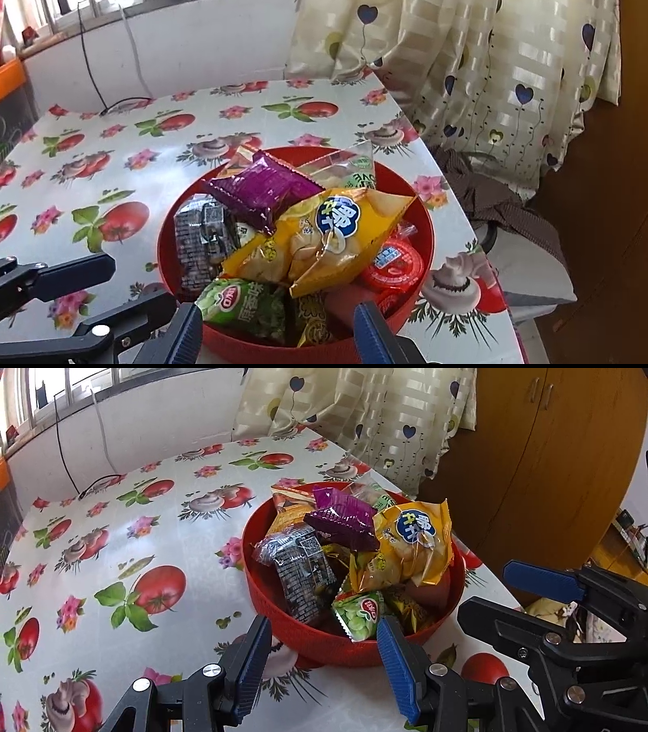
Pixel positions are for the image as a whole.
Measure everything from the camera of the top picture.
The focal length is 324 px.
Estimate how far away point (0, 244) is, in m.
0.341
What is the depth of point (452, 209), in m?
0.297
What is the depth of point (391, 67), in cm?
52.1
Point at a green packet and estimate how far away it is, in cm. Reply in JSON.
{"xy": [245, 303], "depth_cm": 19.9}
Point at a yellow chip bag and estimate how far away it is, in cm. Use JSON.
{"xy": [330, 235], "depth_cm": 18.5}
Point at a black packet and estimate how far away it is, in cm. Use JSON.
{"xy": [198, 245], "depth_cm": 23.5}
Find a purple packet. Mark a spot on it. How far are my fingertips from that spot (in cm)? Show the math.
Where the fingertips would meet: at (279, 313), depth ≈ 12.9 cm
Purple packet: at (261, 193), depth ≈ 20.9 cm
Ahead = object depth − fingertip depth = 20.9 − 12.9 = 8.0 cm
Right of the fingertips ≈ -1.1 cm
Down from the fingertips ≈ -5.7 cm
Distance = √(ahead² + right² + down²) = √(8.0² + (-1.1)² + (-5.7)²) = 9.9 cm
